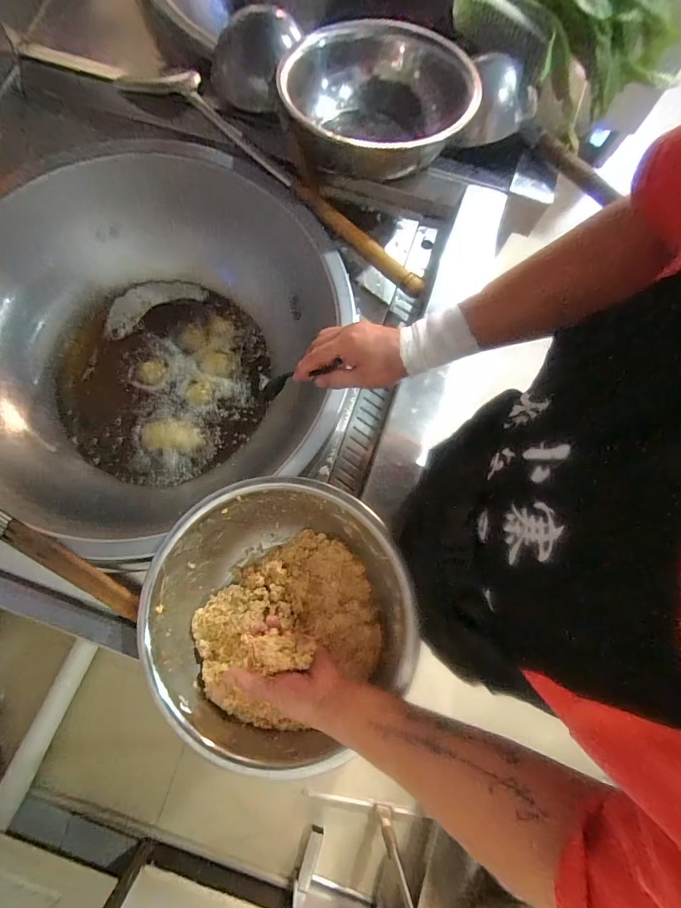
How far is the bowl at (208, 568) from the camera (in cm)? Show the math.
Edge pixels: (277, 479), (277, 777)
Physical size ≈ 42.5 cm
Size in pixels = 777 − 479 = 298 px
Focal length ≈ 410 px
Depth = focal length × physical size / size in pixels = 410 × 42.5 / 298 = 58.5 cm
